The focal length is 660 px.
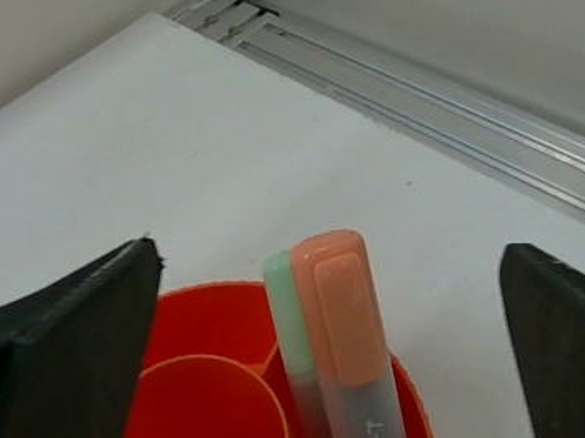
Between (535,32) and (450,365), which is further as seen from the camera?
(535,32)

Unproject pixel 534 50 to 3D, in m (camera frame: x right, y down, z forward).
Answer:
(0.176, -0.122, 0.461)

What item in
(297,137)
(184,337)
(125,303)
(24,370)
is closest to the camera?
(24,370)

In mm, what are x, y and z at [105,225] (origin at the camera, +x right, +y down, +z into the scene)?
(-116, 4, 418)

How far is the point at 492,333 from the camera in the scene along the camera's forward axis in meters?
0.34

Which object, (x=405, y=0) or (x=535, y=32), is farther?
(x=405, y=0)

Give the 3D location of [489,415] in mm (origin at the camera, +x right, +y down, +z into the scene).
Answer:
(92, 91, 310)

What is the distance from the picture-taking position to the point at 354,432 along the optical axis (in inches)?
8.18

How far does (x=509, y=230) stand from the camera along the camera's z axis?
372mm

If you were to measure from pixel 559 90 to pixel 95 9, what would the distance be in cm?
37.4

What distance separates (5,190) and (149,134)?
0.10 meters

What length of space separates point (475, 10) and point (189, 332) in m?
0.34

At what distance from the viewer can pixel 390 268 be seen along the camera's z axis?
36.8 cm

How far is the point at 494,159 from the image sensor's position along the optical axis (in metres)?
0.43

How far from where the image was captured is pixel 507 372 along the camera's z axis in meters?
0.32

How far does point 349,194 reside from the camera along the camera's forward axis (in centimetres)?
40.6

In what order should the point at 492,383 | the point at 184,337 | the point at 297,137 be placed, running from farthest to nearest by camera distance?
the point at 297,137, the point at 492,383, the point at 184,337

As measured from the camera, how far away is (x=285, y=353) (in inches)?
8.41

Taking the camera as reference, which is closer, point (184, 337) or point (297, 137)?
point (184, 337)

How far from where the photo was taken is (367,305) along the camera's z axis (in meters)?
0.20

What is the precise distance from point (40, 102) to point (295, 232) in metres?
0.24

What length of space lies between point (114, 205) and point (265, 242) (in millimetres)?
107

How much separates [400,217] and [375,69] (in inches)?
6.43
